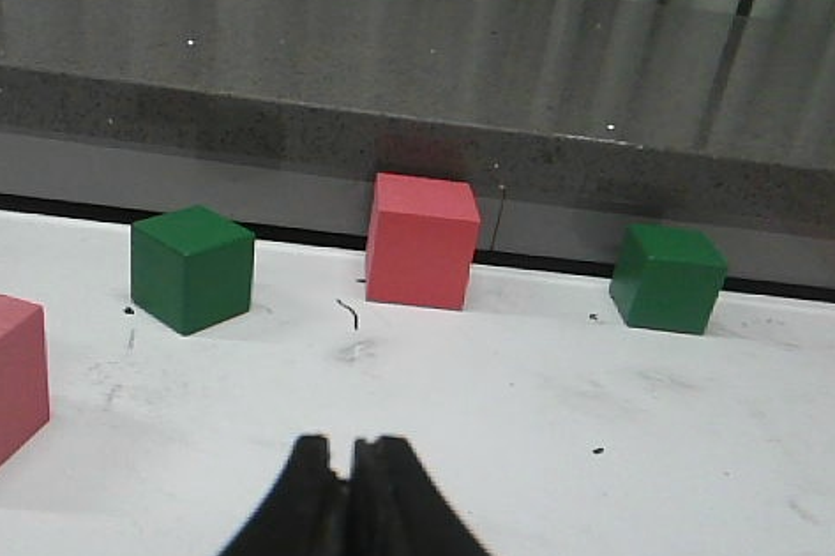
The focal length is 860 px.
Set the gripper width for the green cube seen at column 193, row 256: how wide is it in mm?
Around 65 millimetres.
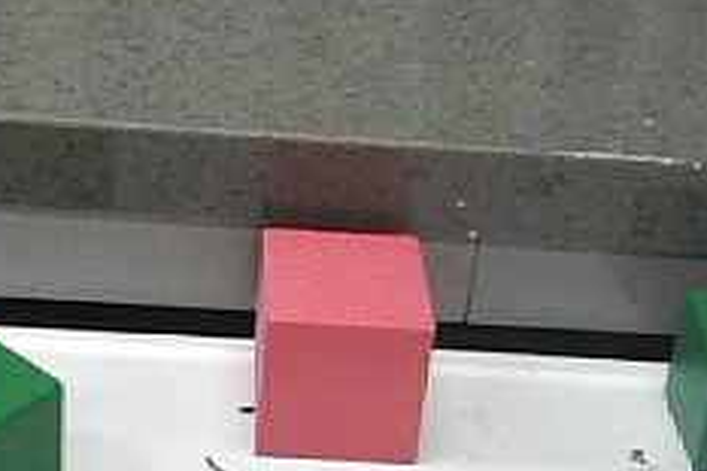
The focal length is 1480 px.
Set the gripper width for the pink cube seen at column 347, row 326: how wide is it in mm?
Around 59 millimetres.
